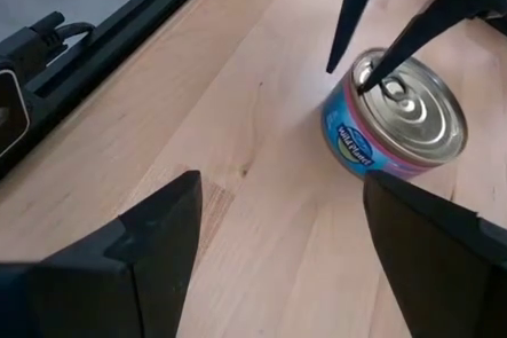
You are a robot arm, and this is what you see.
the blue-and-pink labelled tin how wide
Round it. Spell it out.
Seven centimetres
